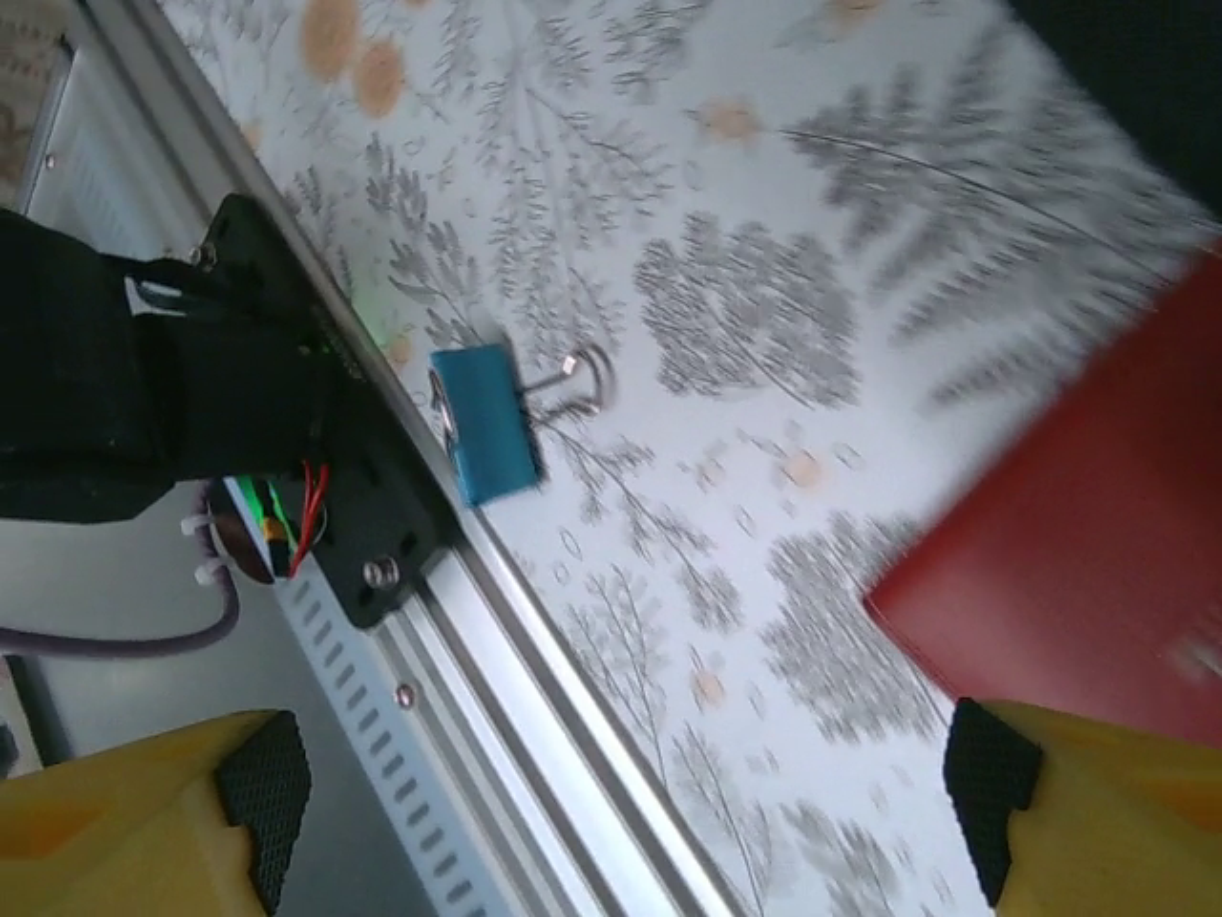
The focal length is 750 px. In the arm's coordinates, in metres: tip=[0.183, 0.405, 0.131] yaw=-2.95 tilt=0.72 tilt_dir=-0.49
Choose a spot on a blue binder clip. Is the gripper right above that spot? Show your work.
Blue binder clip: at (487, 426)
Going straight down, the gripper lands at: (868, 593)
Offset right in the picture: about -0.123 m
Offset up in the picture: about 0.045 m
Picture right, in the arm's axes = (cos(yaw), sin(yaw)) = (cos(-2.95), sin(-2.95)) = (-0.982, -0.190)
Picture up, in the arm's axes = (-sin(yaw), cos(yaw)) = (0.190, -0.982)
Move = offset right * picture right + offset up * picture up = -0.123 * (-0.982, -0.190) + 0.045 * (0.190, -0.982) = (0.129, -0.021) m
Target = tip + move = (0.183, 0.405) + (0.129, -0.021) = (0.312, 0.384) m
Distance to move = sqrt(0.129^2 + (-0.021)^2) = 0.131 m
Lined up (within 0.02 m)? 0.131 >= 0.02, so no
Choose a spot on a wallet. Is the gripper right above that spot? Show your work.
Wallet: at (1089, 554)
Going straight down, the gripper lands at: (868, 593)
Offset right in the picture: about 0.047 m
Offset up in the picture: about 0.013 m
Picture right, in the arm's axes = (cos(yaw), sin(yaw)) = (cos(-2.95), sin(-2.95)) = (-0.982, -0.190)
Picture up, in the arm's axes = (-sin(yaw), cos(yaw)) = (0.190, -0.982)
Move = offset right * picture right + offset up * picture up = 0.047 * (-0.982, -0.190) + 0.013 * (0.190, -0.982) = (-0.044, -0.022) m
Target = tip + move = (0.183, 0.405) + (-0.044, -0.022) = (0.139, 0.383) m
Distance to move = sqrt((-0.044)^2 + (-0.022)^2) = 0.049 m
Lined up (within 0.02 m)? 0.049 >= 0.02, so no
